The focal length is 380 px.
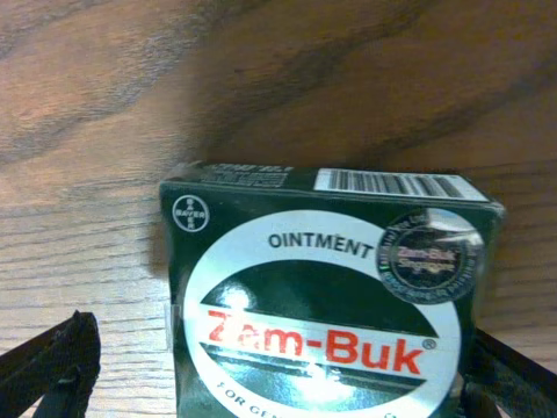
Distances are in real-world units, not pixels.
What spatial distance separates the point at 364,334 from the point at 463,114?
50mm

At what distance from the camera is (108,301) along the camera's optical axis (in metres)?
0.118

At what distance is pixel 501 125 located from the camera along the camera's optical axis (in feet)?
0.261

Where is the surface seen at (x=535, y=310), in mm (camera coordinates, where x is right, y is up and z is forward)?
(61, -24, 91)

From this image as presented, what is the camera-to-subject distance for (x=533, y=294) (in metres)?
0.090

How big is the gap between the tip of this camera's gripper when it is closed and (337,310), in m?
0.030

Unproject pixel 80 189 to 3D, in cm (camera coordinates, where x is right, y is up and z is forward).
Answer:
(-5.7, 0.6, 10.6)

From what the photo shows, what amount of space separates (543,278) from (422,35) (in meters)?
0.061

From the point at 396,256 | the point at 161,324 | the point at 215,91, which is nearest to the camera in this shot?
the point at 396,256

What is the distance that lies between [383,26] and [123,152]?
71mm

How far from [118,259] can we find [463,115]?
99 mm

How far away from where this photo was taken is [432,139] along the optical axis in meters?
0.083

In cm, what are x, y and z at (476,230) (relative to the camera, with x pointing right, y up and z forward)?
(3.4, -0.4, 6.6)

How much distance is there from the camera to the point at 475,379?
0.265ft

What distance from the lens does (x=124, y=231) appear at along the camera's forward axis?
10.8 centimetres

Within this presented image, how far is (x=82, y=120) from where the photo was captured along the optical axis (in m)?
0.099

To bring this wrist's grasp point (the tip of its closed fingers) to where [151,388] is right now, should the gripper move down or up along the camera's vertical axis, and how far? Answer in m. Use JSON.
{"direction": "down", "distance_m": 0.027}

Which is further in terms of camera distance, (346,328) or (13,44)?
(13,44)

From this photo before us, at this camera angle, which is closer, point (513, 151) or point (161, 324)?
point (513, 151)

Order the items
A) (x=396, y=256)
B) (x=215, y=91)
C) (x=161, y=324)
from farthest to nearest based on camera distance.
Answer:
(x=161, y=324) → (x=215, y=91) → (x=396, y=256)

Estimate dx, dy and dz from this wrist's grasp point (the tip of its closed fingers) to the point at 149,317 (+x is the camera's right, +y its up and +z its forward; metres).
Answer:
(-0.038, 0.001, 0.022)

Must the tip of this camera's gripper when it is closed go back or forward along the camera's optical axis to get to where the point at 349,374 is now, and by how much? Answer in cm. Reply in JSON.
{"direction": "back", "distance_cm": 2.0}

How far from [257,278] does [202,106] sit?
1.75 inches

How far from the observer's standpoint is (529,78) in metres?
0.076

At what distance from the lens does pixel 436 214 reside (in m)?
0.066

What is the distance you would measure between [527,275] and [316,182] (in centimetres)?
5.6
